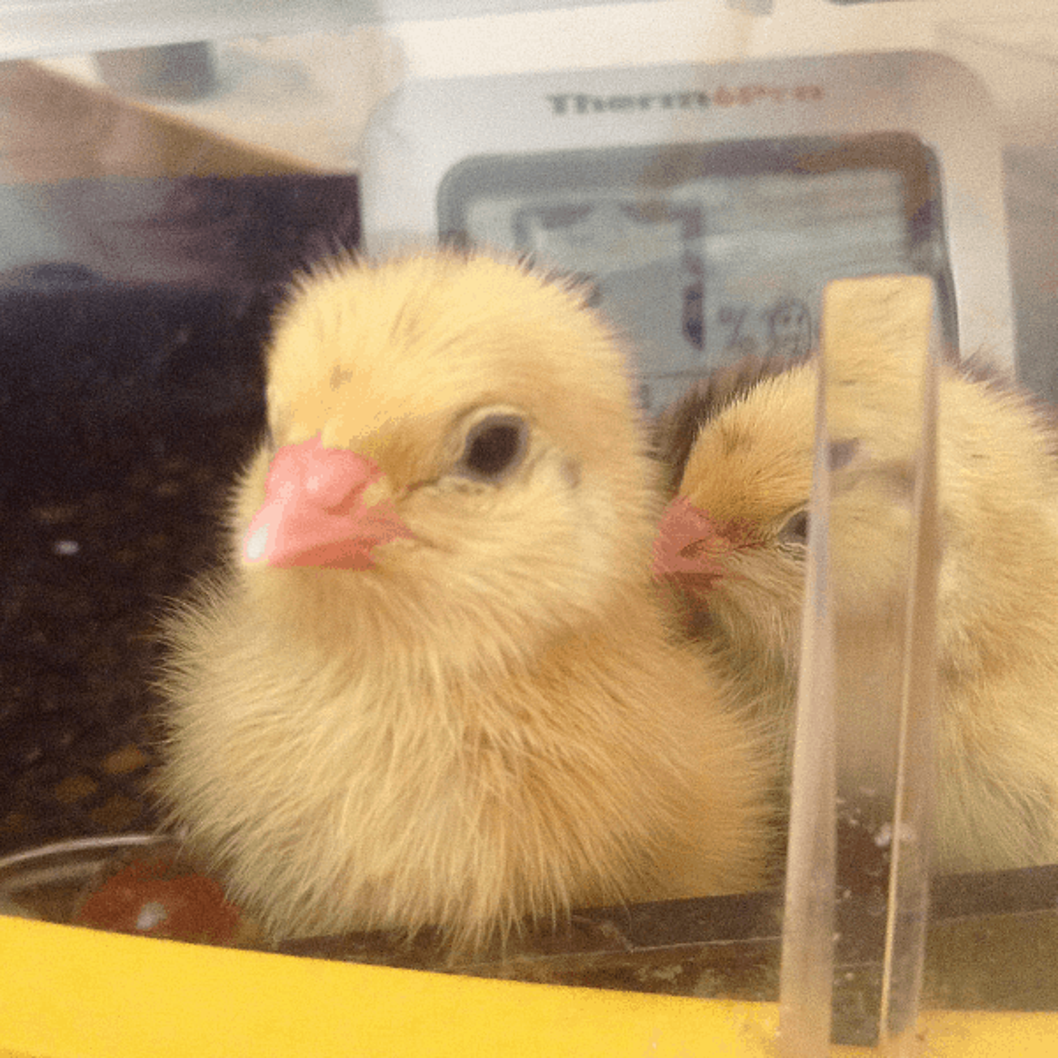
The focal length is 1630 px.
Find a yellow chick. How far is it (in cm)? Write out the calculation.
Position in the image: (452, 628)
Endpoints: (409, 258), (484, 940)
Apparent size = √((484 − 409)² + (940 − 258)²) = 686 px
Physical size ≈ 5.5 cm
Depth = focal length × physical size / apparent size = 1630 × 5.5 / 686 = 13.1 cm
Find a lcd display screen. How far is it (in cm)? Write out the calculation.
Position in the image: (711, 237)
Endpoints: (443, 233), (940, 237)
Apparent size = √((940 − 443)² + (237 − 233)²) = 497 px
Physical size ≈ 4.5 cm
Depth = focal length × physical size / apparent size = 1630 × 4.5 / 497 = 14.8 cm
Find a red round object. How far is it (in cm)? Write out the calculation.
Position in the image: (161, 903)
Endpoints: (89, 896), (237, 912)
Apparent size = √((237 − 89)² + (912 − 896)²) = 149 px
Physical size ≈ 1.3 cm
Depth = focal length × physical size / apparent size = 1630 × 1.3 / 149 = 14.2 cm
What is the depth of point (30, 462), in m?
0.158
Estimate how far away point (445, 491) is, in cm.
12.3
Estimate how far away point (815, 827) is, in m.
0.123
